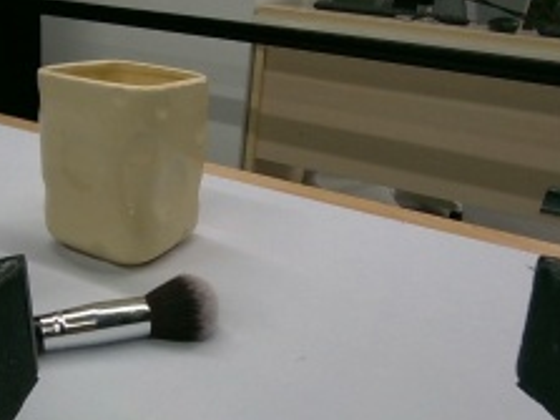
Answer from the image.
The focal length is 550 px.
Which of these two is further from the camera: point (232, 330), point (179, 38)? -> Point (179, 38)
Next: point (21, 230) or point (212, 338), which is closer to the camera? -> Point (212, 338)
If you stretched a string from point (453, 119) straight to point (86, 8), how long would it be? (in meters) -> Around 1.0 metres
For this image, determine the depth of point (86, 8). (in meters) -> Around 1.4 metres
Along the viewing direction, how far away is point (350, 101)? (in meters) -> Around 1.5 metres
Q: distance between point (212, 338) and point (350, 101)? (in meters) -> Around 1.3 metres
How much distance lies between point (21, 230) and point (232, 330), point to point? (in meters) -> Around 0.2 metres
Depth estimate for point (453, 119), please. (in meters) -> Around 1.4 metres
